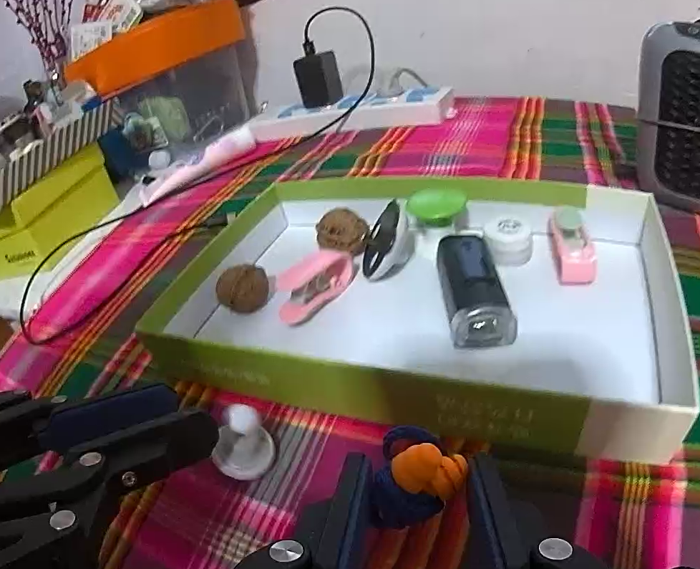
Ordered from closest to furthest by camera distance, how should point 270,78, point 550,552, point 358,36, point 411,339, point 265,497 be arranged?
point 550,552, point 265,497, point 411,339, point 358,36, point 270,78

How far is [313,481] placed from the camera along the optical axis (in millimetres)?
155

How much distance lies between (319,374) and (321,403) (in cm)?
2.0

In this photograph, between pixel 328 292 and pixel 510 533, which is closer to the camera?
pixel 510 533

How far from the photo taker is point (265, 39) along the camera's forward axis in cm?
63.1

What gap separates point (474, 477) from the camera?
9.8cm

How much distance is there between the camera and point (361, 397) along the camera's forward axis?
0.156m

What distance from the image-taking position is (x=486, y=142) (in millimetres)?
376

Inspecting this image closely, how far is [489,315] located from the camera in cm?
17.4

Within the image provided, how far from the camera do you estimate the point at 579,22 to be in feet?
1.436

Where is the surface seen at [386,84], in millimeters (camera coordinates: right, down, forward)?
(35, -234, 474)

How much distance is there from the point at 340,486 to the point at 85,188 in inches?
20.95

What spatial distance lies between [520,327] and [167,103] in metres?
0.565

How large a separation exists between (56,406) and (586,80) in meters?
0.624

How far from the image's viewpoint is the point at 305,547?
0.244 feet

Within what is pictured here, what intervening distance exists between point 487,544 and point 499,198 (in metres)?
0.202

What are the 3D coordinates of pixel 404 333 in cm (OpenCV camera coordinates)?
(2.6, 2.3, 20.4)

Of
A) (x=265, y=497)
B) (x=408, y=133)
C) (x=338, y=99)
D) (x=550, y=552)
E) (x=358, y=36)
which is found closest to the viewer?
(x=550, y=552)

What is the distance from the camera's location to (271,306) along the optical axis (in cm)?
24.5

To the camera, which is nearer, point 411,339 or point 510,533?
point 510,533

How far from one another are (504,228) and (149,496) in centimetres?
21.8

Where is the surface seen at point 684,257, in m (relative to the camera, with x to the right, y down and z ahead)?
(0.191, -0.024, 0.201)

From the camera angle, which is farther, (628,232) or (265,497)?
(628,232)
